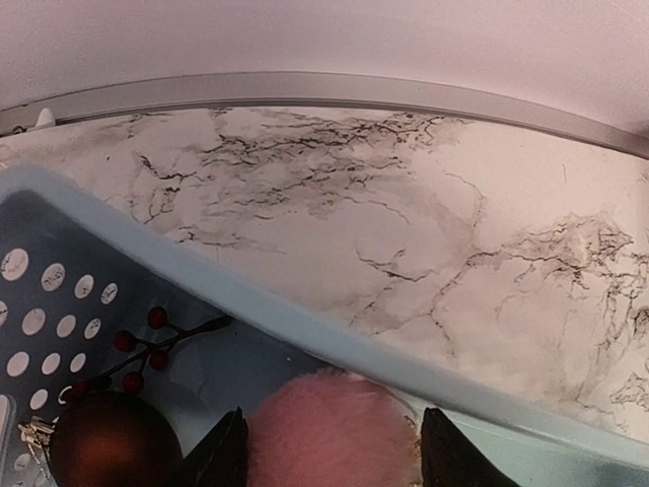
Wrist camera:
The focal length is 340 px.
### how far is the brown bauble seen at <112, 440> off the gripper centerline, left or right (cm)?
6.9 cm to the left to line up with the brown bauble seen at <112, 440>.

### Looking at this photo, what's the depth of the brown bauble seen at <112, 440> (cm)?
The brown bauble seen at <112, 440> sits about 8.0 cm away.

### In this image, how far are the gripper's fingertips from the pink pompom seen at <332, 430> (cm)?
It measures 0.6 cm.

